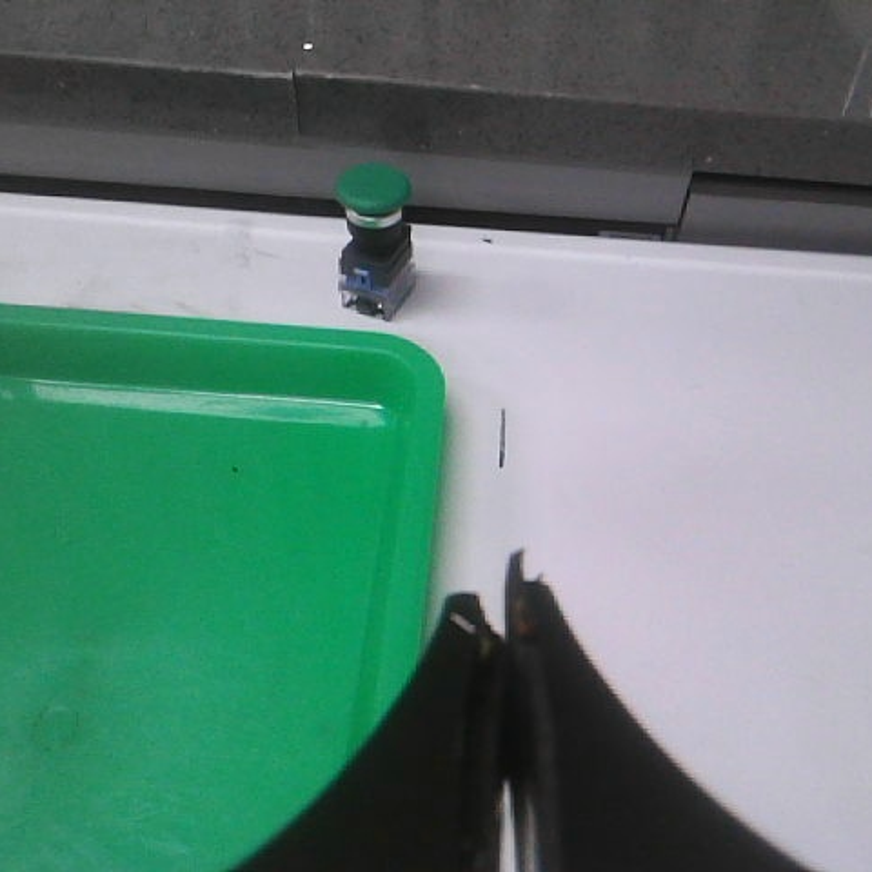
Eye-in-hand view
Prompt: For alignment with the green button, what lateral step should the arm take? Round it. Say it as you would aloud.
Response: left six centimetres

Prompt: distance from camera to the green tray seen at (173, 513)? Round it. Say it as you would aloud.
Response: thirty-nine centimetres

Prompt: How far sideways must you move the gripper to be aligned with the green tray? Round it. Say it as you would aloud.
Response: left fourteen centimetres

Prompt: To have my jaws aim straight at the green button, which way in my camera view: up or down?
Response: up

